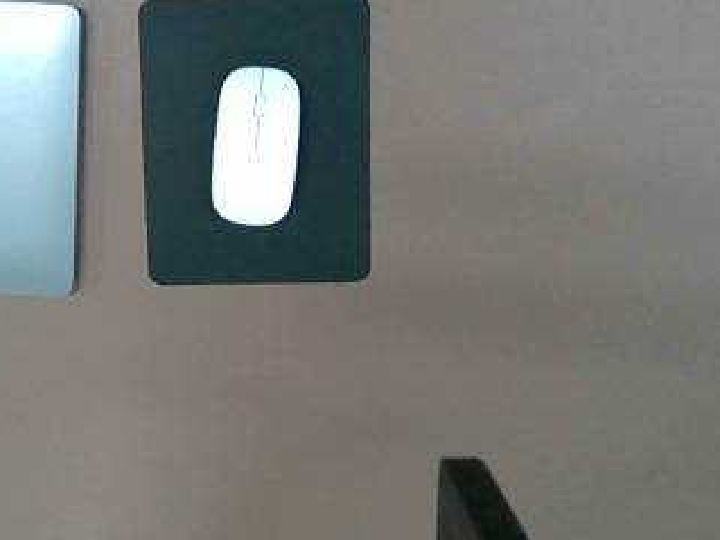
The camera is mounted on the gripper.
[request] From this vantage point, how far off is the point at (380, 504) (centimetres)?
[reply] 70.9 centimetres
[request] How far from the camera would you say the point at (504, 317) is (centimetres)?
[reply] 68.1 centimetres
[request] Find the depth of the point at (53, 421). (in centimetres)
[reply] 66.1 centimetres
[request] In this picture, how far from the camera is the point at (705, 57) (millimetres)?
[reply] 648 millimetres
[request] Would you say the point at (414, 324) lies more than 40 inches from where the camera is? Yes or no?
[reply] No
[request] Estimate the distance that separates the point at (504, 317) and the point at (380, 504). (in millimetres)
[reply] 175 millimetres
